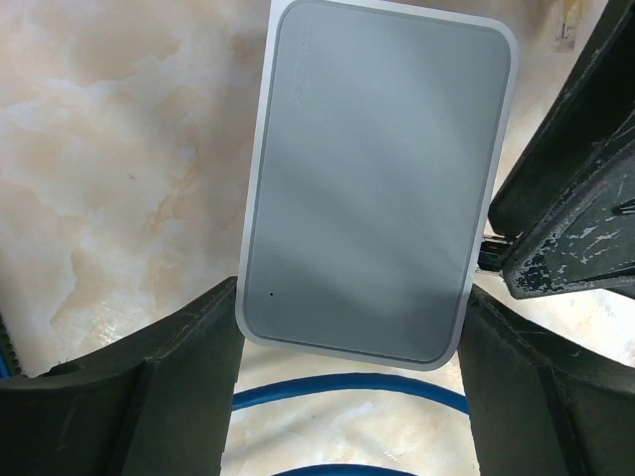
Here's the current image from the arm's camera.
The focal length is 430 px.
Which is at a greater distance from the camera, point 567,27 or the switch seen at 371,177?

point 567,27

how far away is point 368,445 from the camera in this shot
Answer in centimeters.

19.7cm.

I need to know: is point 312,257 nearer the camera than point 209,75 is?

Yep.

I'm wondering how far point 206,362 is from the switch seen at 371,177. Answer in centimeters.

Approximately 6.5cm.

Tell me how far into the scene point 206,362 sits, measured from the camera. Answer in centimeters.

Roughly 10.7cm from the viewpoint.

